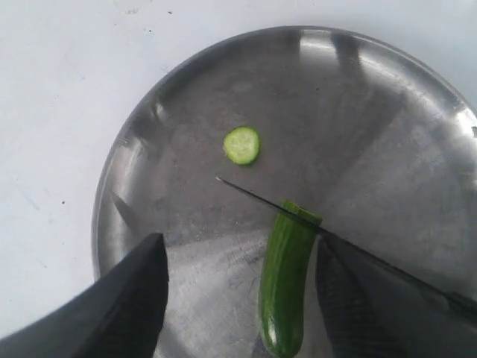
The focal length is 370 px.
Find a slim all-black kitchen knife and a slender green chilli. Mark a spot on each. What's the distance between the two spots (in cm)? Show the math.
Slim all-black kitchen knife: pixel (253, 195), depth ~ 23.2 cm
Slender green chilli: pixel (285, 291), depth ~ 19.6 cm
Offset in the image plane ~ 5.0 cm
Depth offset = 23.2 - 19.6 = 3.6 cm
Straight-line distance = sqrt(offset in the image plane**2 + depth offset**2) = sqrt(5.0**2 + 3.6**2) = 6.2 cm
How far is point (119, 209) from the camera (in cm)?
22.7
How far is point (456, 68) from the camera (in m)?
0.26
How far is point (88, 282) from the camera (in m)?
0.22
